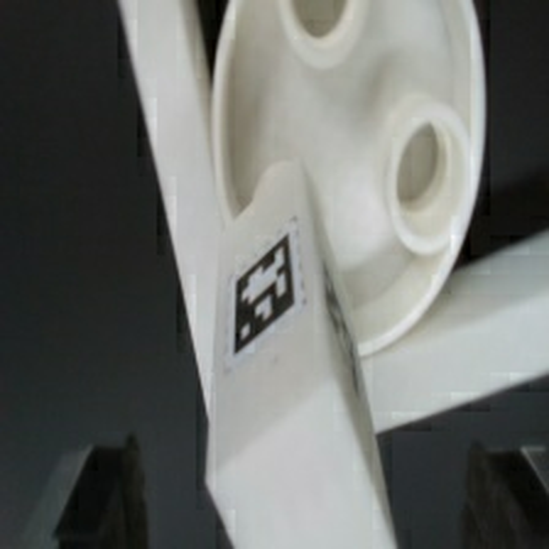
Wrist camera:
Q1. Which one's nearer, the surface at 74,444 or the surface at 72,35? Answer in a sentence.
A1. The surface at 72,35 is closer.

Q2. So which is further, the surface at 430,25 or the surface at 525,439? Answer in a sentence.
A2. That's the surface at 525,439.

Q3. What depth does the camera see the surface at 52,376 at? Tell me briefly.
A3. Maybe 19.9 cm.

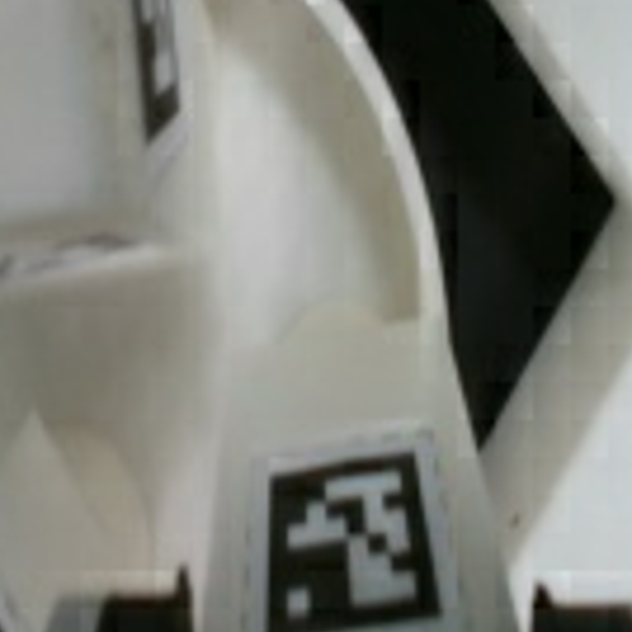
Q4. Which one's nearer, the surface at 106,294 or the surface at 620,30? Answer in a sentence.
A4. The surface at 620,30 is closer.

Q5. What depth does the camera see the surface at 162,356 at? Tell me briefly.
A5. Maybe 15.3 cm.

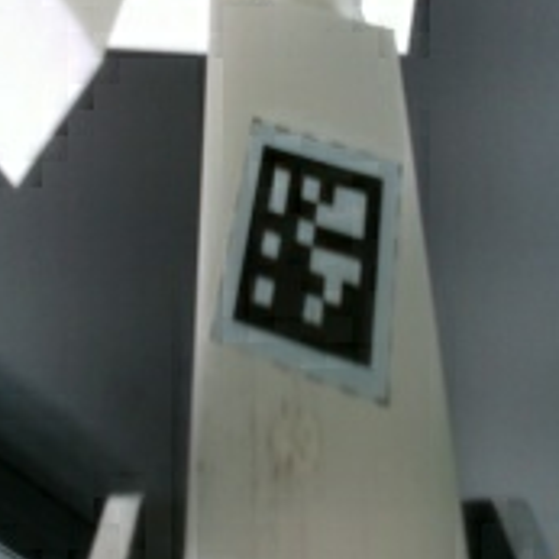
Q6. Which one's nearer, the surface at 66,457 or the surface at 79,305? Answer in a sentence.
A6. The surface at 79,305 is closer.

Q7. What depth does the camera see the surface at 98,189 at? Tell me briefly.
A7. Maybe 25.1 cm.

